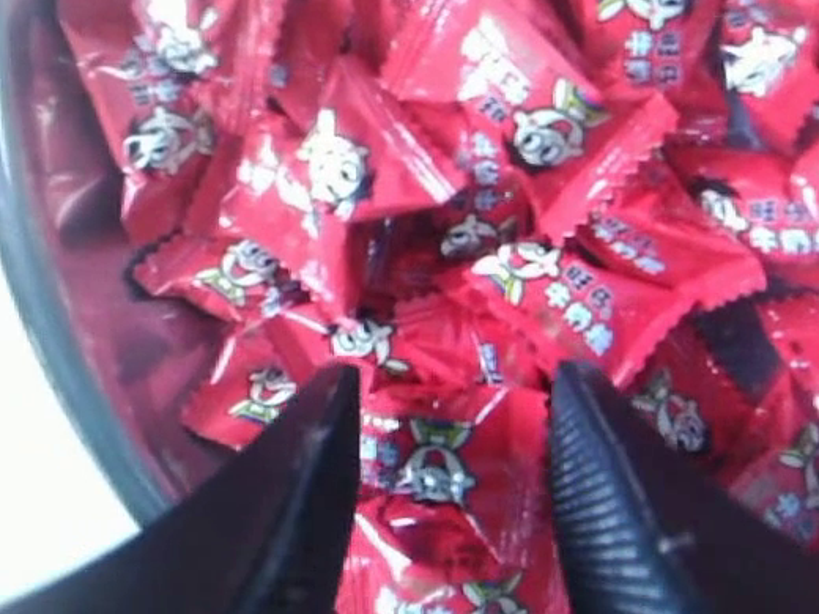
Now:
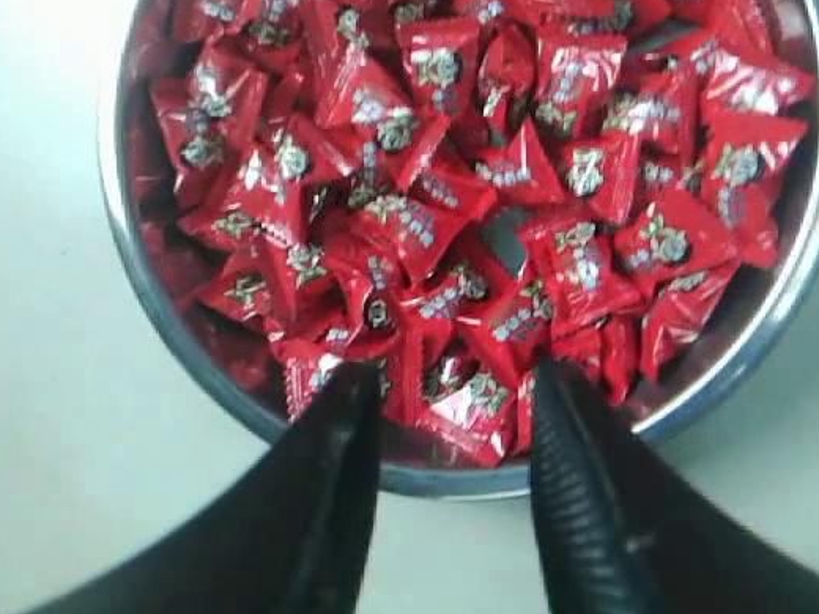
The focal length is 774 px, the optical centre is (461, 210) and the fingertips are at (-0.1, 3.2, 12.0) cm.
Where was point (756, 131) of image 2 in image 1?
out of view
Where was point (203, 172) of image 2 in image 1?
[175, 175]
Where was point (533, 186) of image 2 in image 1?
out of view
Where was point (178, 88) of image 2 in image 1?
[114, 10]
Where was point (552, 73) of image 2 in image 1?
out of view
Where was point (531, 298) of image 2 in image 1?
[803, 470]
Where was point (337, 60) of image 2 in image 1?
out of view
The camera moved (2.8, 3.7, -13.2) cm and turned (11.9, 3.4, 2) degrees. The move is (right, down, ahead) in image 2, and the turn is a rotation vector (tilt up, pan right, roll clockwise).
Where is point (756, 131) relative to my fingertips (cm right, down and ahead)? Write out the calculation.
Same point in image 1: out of view, so can't triangulate
Depth ≈ 21.8 cm
Right of the camera = (x - centre x) * depth / focal length = (756 - 461) * 21.8 / 774 = 8.3 cm
Down from the camera = (y - centre y) * depth / focal length = (131 - 210) * 21.8 / 774 = -2.2 cm
Offset = (right, down, depth) - fingertips = (8.3, -2.2, 21.8) - (-0.1, 3.2, 12.0) = (8.4, -5.4, 9.8) cm
Between the fingers? no
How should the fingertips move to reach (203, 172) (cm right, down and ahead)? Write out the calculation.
Same point in image 1: (175, 175)
Lens distortion: small
Corrected for the turn = (175, 175) rotated by (-11.9, -3.4, -2) degrees = (119, 349)
Parallax in y = 349 - 172 = 177 px
Pixels from centre = 349 - 210 = 139 px
Depth = (focal length * move down - pixels from centre * move ahead) / parallax = (774 * 3.7 - 139 * (-13.2)) / 177 = (2863.8 - (-1834.8)) / 177 = 4698.6 / 177 = 26.5 cm
Right of the camera = (x - centre x) * depth / focal length = (203 - 461) * 26.5 / 774 = -8.8 cm
Down from the camera = (y - centre y) * depth / focal length = (172 - 210) * 26.5 / 774 = -1.3 cm
Offset = (right, down, depth) - fingertips = (-8.8, -1.3, 26.5) - (-0.1, 3.2, 12.0) = (-8.7, -4.5, 14.5) cm
Between the fingers? no
